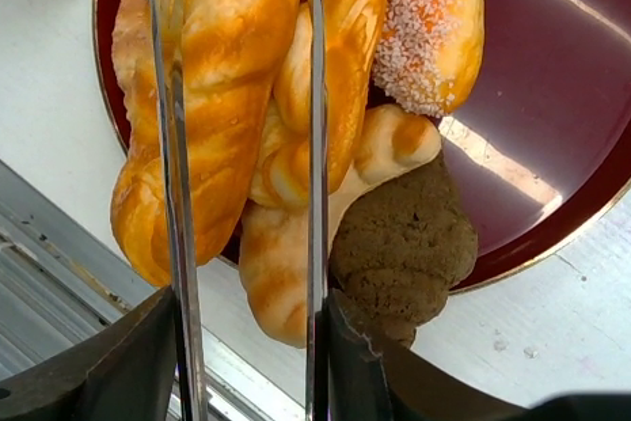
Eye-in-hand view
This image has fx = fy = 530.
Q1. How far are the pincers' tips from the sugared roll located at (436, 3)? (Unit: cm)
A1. About 13.1 cm.

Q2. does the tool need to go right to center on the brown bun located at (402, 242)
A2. yep

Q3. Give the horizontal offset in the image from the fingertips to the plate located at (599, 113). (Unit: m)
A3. About 0.169 m right, I think.

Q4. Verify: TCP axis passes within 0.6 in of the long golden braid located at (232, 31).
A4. nope

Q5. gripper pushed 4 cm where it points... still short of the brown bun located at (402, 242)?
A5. yep

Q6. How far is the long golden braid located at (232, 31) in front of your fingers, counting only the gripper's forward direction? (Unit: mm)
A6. Roughly 91 mm.

